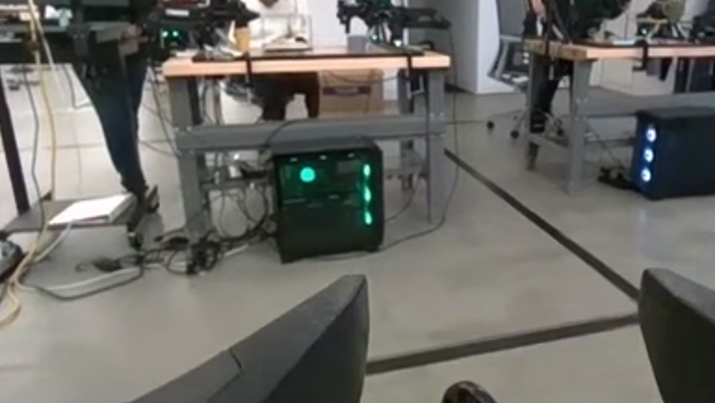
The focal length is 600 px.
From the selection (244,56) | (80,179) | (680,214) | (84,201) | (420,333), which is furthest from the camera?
(80,179)

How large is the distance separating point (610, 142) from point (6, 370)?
3108 mm

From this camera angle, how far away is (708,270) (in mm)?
2299

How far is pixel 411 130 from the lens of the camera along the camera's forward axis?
2824 mm

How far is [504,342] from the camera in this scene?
6.308ft

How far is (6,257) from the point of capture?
2.808m

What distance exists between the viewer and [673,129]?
2991 mm

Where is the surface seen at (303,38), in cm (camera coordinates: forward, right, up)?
(293.2, -24.6, 78.2)

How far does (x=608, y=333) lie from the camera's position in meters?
1.924

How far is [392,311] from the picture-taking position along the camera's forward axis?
2167mm

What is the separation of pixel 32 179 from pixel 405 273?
2.333 metres

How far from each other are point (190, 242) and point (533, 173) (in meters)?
2.055

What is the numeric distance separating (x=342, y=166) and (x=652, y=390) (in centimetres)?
150.3

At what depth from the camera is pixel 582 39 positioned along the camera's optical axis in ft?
10.921

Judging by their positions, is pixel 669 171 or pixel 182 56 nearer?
pixel 182 56

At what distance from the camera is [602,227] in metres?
2.795

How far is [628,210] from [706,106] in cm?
77.2

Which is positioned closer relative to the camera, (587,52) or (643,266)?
(643,266)

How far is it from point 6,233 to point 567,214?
2601mm

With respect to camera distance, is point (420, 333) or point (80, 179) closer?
point (420, 333)

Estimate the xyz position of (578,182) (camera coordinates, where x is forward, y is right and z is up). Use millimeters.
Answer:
(3309, 1268, 106)

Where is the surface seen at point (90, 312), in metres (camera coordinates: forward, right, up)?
(2.349, -0.957, -0.405)

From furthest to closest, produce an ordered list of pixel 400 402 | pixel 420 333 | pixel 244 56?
pixel 244 56, pixel 420 333, pixel 400 402
